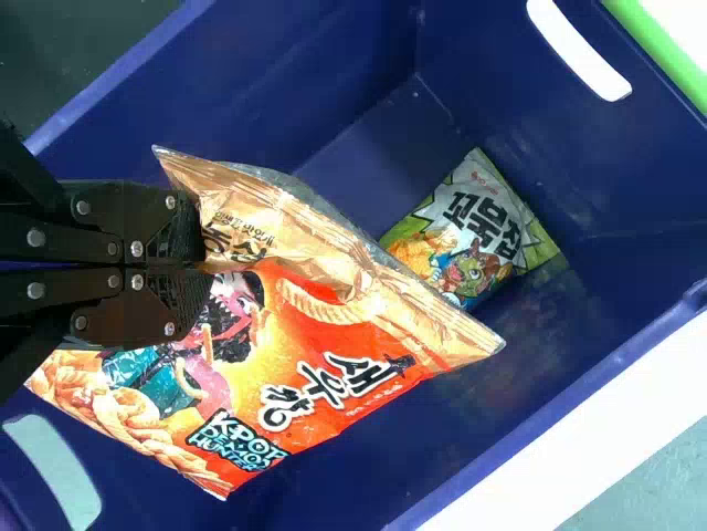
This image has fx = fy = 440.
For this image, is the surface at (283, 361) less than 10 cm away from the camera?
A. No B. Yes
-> A
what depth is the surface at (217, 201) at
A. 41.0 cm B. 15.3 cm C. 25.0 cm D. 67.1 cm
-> B
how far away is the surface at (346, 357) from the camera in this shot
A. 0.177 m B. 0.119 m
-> A
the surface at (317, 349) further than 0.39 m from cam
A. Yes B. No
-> B
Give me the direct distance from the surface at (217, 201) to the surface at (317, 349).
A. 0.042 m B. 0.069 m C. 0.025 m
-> B
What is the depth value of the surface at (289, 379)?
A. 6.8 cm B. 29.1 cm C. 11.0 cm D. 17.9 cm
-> D
